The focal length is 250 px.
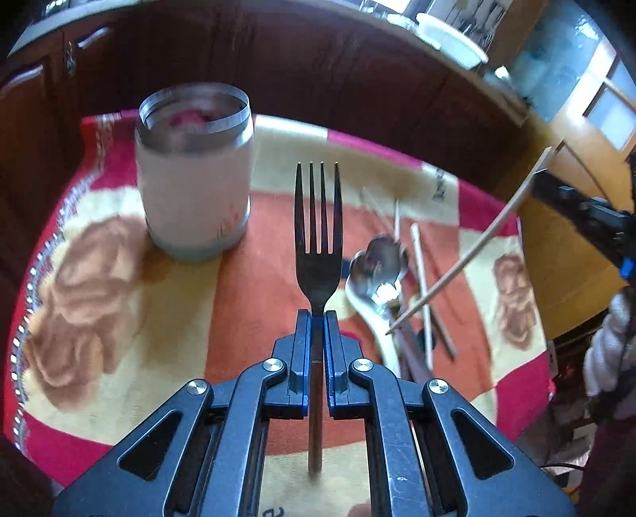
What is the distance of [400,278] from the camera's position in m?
0.257

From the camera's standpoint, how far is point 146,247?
0.198m

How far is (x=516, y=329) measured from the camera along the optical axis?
11.62 inches

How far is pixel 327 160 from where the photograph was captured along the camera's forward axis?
0.294 metres

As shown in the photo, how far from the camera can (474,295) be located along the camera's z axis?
30.4 centimetres

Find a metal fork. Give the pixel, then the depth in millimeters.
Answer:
(319, 273), 128 millimeters

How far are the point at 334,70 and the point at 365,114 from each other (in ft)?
0.750

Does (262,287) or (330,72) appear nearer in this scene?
(262,287)

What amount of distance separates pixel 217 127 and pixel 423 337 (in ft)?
0.884

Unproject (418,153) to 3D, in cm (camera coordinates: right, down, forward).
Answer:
(48.0, -49.9, 98.3)

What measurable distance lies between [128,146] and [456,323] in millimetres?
487

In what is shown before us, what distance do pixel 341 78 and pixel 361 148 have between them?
66.5 cm

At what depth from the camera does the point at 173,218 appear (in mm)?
163

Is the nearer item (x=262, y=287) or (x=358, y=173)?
(x=262, y=287)

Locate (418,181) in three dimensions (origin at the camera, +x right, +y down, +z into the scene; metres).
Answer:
(0.158, -0.121, 0.335)

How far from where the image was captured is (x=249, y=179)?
0.195 metres

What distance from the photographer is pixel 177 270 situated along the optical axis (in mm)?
201

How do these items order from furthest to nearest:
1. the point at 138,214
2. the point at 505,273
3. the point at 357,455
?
the point at 505,273 > the point at 138,214 > the point at 357,455
